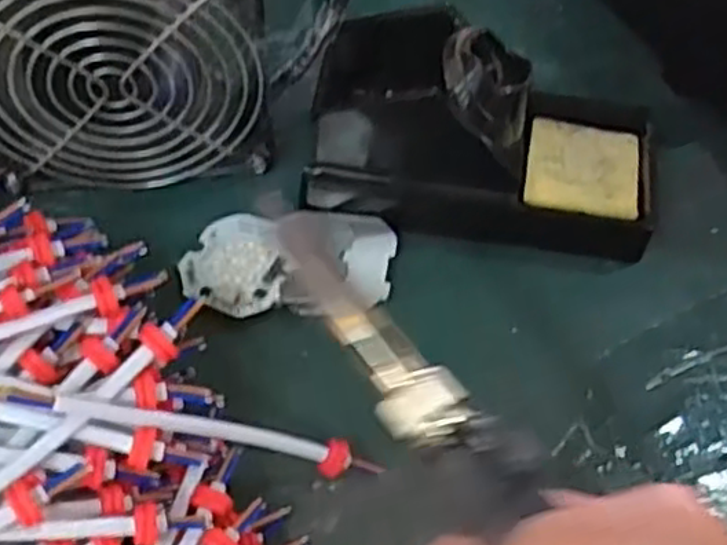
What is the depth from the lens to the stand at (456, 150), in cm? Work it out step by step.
Edges: (311, 107), (652, 154)
Real size parallel to the image plane ≈ 14.6 cm
Apparent size = √((652 − 311)² + (154 − 107)²) = 344 px
Focal length ≈ 880 px
Distance from the camera = focal length × real size / apparent size = 880 × 14.6 / 344 = 37.3 cm
